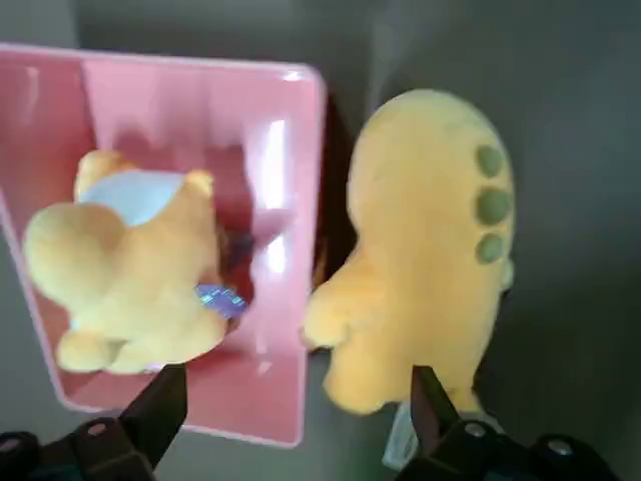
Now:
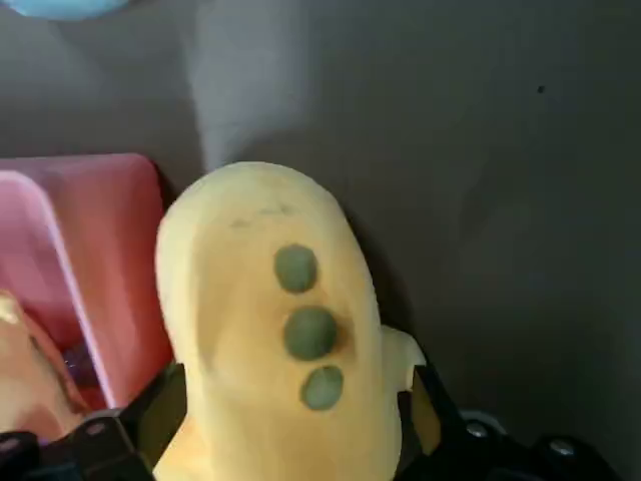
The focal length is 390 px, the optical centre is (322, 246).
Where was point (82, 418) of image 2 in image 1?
[228, 288]
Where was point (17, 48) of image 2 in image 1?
out of view
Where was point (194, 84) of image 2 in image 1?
[377, 25]
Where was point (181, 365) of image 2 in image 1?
on the gripper
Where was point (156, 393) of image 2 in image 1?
on the gripper
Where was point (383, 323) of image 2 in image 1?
hidden
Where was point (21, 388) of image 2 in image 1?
[207, 249]
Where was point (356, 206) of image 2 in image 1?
hidden
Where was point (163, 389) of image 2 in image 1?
on the gripper
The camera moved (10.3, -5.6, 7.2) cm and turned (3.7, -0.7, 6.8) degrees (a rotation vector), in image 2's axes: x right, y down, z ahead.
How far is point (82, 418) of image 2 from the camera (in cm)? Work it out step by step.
Same point in image 1: (228, 288)
Lens distortion: small
Without the rotation = (228, 288) rotated by (-3.7, 0.7, -6.8) degrees = (239, 324)
Parallax in x = 239 − 82 = 157 px
Pixels from centre = 239 − 322 = -83 px
Depth = (focal length × move right − pixels from centre × move ahead) ÷ parallax = (390 × 10.3 − (-83) × 7.2) ÷ 157 = (4017 − (-597.6)) ÷ 157 = 4614.6 ÷ 157 = 29.4 cm
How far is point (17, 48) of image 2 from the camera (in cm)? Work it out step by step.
Same point in image 1: out of view, so can't triangulate
Estimated depth ≈ 23.6 cm
